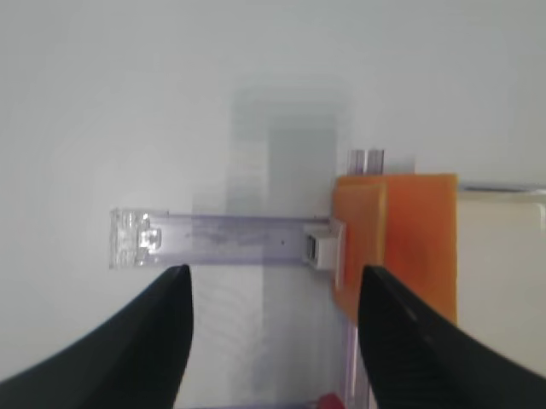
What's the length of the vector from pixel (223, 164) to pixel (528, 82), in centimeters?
24.3
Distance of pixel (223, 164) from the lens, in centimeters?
30.3
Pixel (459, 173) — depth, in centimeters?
32.5
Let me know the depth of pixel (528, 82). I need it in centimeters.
32.6
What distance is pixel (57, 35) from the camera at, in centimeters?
28.7
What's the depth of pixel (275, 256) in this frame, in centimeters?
30.9
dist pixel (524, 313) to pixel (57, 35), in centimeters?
40.6
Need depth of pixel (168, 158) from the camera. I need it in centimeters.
29.8
